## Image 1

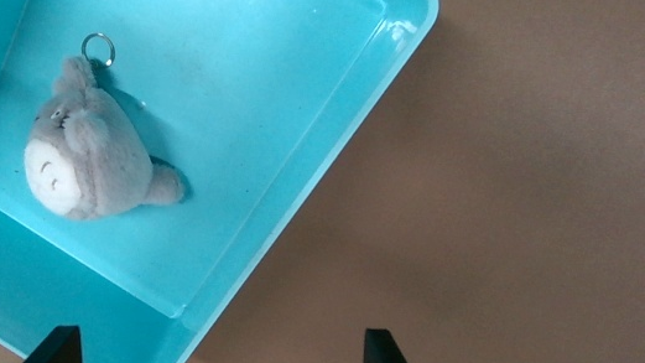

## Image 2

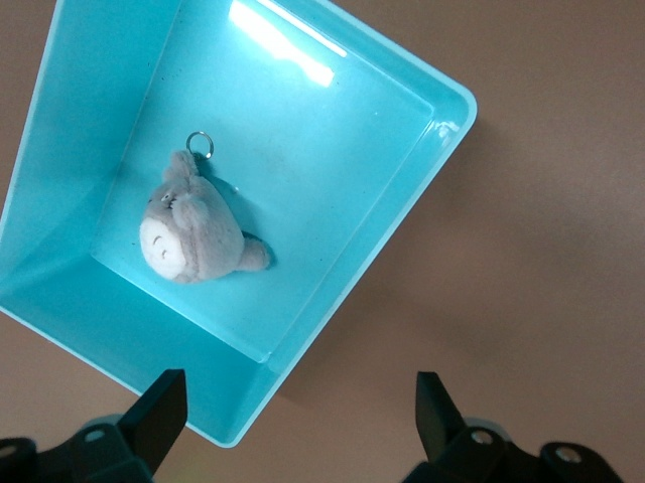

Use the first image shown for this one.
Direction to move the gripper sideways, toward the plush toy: left.
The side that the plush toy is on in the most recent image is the left.
